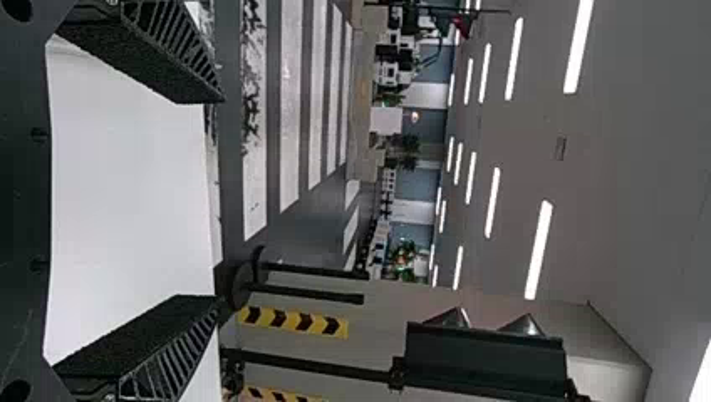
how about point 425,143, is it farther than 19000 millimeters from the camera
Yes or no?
no
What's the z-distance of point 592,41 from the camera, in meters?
3.350 meters
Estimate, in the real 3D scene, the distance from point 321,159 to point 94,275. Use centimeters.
427.5 centimeters
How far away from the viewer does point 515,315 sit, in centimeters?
277.1 centimeters
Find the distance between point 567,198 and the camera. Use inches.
140.4 inches
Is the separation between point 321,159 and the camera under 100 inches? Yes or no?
no
